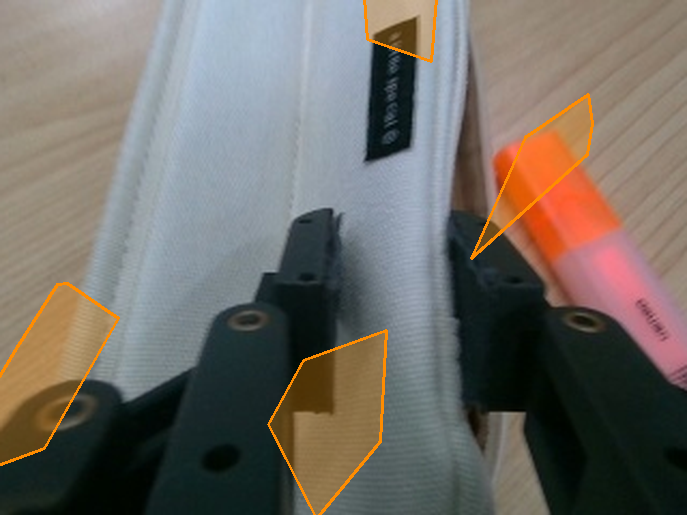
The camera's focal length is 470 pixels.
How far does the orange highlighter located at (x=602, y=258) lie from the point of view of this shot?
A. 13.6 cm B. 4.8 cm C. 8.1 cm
A
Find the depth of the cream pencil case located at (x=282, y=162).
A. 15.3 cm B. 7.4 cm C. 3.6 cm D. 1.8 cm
A
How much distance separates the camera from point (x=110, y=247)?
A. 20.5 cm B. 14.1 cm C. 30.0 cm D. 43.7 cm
B
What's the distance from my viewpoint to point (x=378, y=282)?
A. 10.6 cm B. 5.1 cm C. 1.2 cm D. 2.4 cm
A
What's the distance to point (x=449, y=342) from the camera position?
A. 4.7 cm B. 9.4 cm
B
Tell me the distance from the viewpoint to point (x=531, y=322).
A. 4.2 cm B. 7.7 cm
B
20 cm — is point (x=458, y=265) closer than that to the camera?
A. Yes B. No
A
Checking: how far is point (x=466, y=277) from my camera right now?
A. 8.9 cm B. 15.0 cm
A
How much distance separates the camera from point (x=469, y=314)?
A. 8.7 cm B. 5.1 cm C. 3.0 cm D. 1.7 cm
A
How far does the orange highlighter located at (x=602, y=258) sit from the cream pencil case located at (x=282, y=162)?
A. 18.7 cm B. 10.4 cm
B
